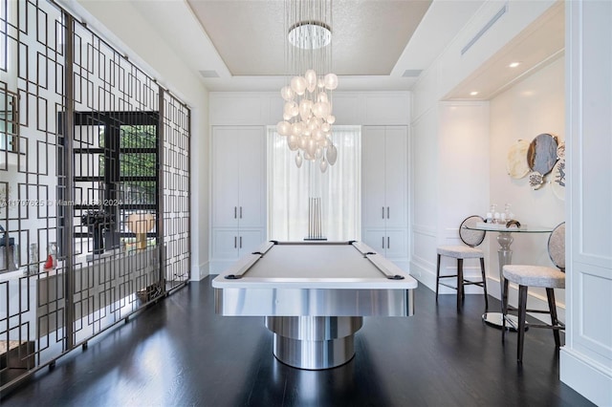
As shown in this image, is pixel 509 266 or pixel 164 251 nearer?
pixel 509 266

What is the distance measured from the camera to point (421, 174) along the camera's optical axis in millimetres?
4988

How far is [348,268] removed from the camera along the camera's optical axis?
7.48 feet

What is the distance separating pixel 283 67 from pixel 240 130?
1.47m

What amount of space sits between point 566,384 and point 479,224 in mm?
1621

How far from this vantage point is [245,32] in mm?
3656

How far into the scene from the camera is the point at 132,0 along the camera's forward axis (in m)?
3.01

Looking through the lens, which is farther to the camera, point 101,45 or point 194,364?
point 101,45

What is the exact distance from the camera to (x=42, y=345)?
2572mm

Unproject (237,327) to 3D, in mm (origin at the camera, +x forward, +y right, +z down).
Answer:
(3080, -691, 1252)

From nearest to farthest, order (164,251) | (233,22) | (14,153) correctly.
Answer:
(14,153), (233,22), (164,251)

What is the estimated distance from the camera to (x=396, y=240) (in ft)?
17.9

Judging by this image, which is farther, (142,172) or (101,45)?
(142,172)

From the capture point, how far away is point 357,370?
2.27 metres

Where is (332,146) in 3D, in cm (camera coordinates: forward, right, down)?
(345, 30, -64)

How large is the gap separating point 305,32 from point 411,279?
3.02 meters

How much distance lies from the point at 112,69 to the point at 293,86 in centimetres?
221

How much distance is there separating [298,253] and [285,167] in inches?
107

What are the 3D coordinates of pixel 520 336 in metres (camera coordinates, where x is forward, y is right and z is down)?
(2.41, 1.70, 1.05)

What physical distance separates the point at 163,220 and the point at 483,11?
451 centimetres

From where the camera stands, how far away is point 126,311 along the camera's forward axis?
137 inches

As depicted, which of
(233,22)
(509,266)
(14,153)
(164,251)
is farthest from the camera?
(164,251)

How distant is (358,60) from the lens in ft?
14.4
